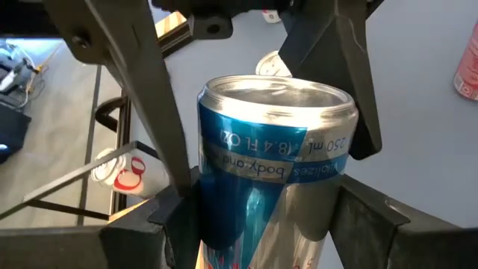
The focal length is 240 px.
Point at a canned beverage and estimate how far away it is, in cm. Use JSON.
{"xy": [278, 122], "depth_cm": 6.6}
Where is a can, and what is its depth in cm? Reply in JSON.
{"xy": [133, 174], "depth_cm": 38.6}
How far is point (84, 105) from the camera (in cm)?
245.7
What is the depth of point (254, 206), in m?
0.08
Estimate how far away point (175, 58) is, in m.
0.65
